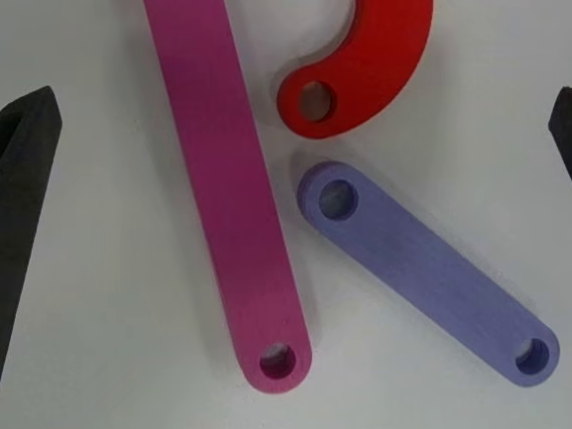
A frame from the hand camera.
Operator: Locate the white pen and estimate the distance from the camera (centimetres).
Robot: No white pen in view
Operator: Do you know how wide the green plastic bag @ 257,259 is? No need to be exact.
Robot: Not in the image
Operator: Give a pixel on a purple strip, and its distance along the optical axis in centimetres.
Robot: 430,269, 16 cm
Operator: Is a pink strip in the frame? Write 1 for yes and 0 for no.
Robot: 1
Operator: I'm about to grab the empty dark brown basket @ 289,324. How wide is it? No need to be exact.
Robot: Not in the image
